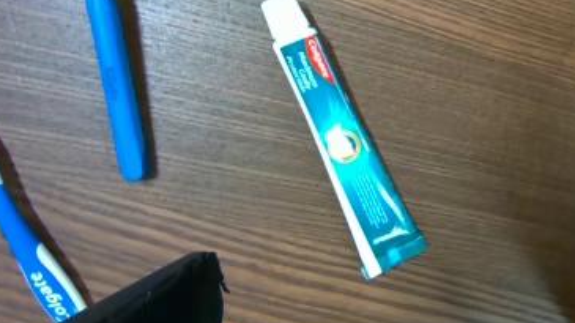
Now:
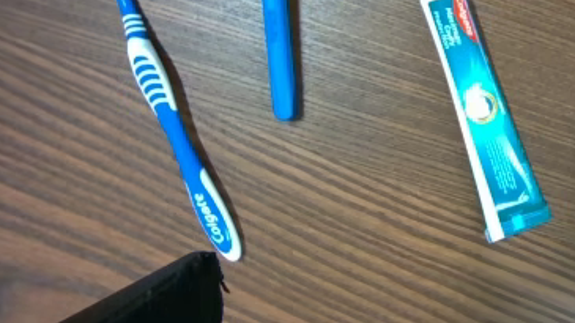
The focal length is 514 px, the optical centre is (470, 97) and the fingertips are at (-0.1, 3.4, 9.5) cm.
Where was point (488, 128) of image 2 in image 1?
[353, 166]
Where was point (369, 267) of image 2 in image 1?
[244, 322]
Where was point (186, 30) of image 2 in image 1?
[10, 94]
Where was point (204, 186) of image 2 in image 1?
[42, 263]
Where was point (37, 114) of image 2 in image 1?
out of view
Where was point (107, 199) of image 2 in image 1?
out of view
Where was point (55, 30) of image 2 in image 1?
out of view
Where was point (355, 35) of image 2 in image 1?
[208, 84]
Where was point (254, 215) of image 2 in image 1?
[108, 286]
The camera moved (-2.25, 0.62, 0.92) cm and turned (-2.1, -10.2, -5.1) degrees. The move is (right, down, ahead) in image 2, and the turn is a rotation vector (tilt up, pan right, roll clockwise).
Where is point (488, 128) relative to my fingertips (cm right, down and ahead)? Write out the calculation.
In image 1: (353, 166)
Lens distortion: small
Corrected for the turn = (353, 166) rotated by (2.1, 10.2, 5.1) degrees = (442, 139)
Shift in x = 442 - 488 = -46 px
Pixels from centre = 442 - 470 = -28 px
Depth = (focal length * move right - pixels from centre * move ahead) / shift = (514 * (-2.25) - (-28) * 0.92) / (-46) = (-1156.5 - (-25.76)) / (-46) = -1130.74 / (-46) = 24.6 cm
Right of the camera = (x - centre x) * depth / focal length = (488 - 470) * 24.6 / 514 = 0.9 cm
Down from the camera = (y - centre y) * depth / focal length = (128 - 97) * 24.6 / 514 = 1.5 cm
From the fingertips = (right, down, depth) - fingertips = (0.9, 1.5, 24.6) - (-0.1, 3.4, 9.5) = (1.0, -1.9, 15.1) cm
If I closed now, would that point be between the fingertips? no
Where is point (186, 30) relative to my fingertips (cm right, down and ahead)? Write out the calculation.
In image 1: (10, 94)
Lens distortion: small, but there's too little parallax to triangulate reliably
Estimated depth: about 24.9 cm
Right of the camera: about -13.9 cm
Down from the camera: about -3.3 cm
From the fingertips = (right, down, depth) - fingertips = (-13.9, -3.3, 24.9) - (-0.1, 3.4, 9.5) = (-13.8, -6.7, 15.4) cm
If I closed now, would that point be between the fingertips? no
